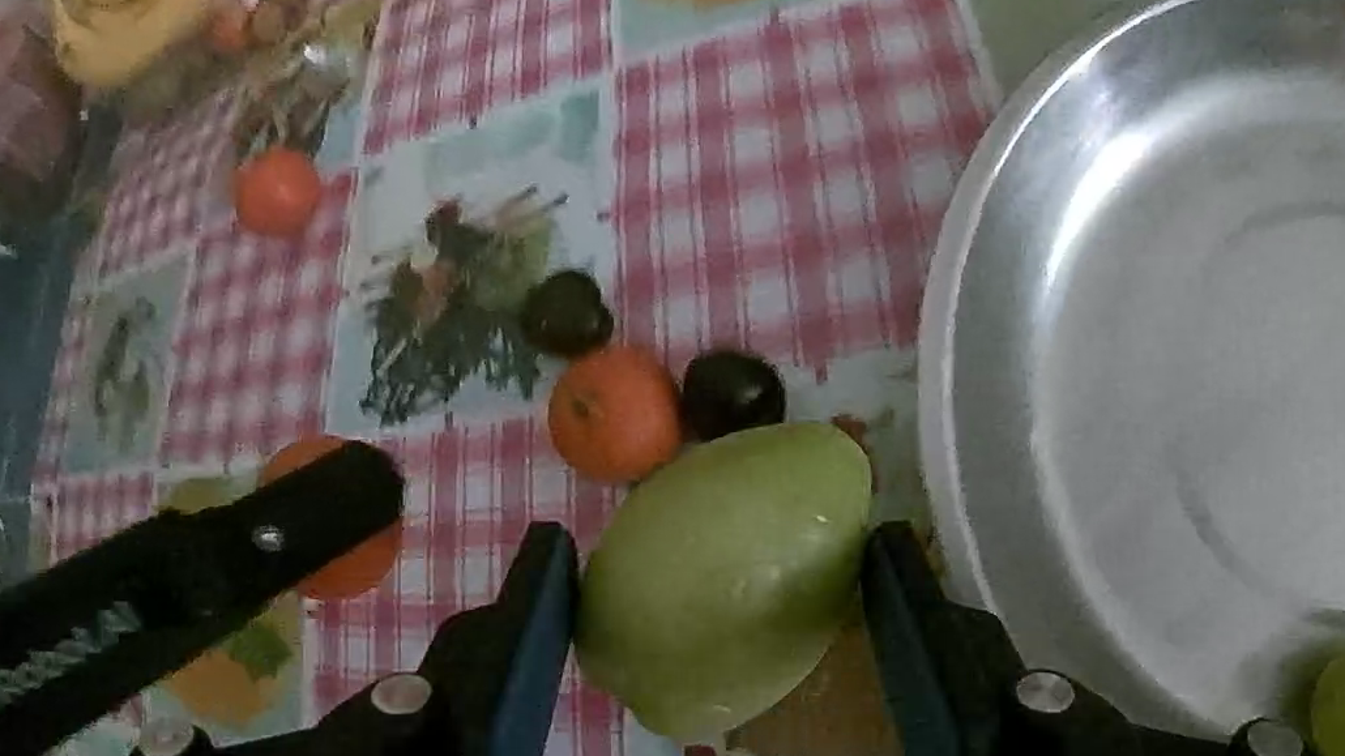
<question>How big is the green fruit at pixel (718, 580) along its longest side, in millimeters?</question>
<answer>About 51 millimeters.</answer>
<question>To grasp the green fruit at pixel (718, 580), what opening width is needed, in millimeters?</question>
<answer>Something like 36 millimeters.</answer>
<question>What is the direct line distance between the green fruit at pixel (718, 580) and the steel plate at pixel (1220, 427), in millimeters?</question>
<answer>Around 139 millimeters, point to point.</answer>
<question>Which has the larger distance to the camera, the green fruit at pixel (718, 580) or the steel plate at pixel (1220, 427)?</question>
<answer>The steel plate is farther.</answer>
